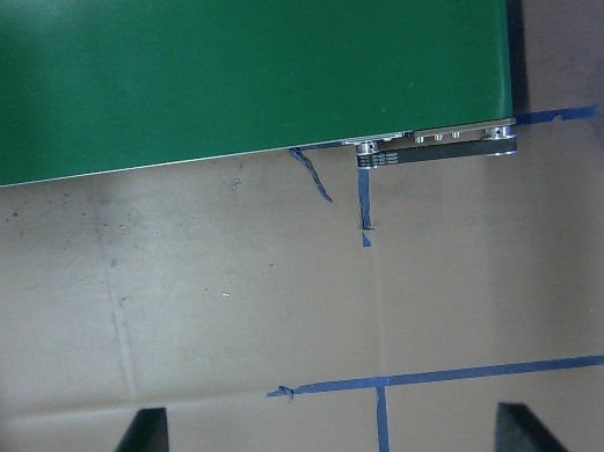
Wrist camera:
Find the distance between the spot at (388,163) and the camera.

45.0cm

Which is nearer to the camera, would you say: the spot at (165,62) or the spot at (153,248)?

the spot at (165,62)

Find the real distance, not the image one, between the spot at (300,217) and the spot at (388,163).

10.1cm

Determine the additional camera distance of the spot at (455,355) over the spot at (144,145).

10.7cm

How much is the distance from the spot at (142,400) to the spot at (455,355)?

31.3cm

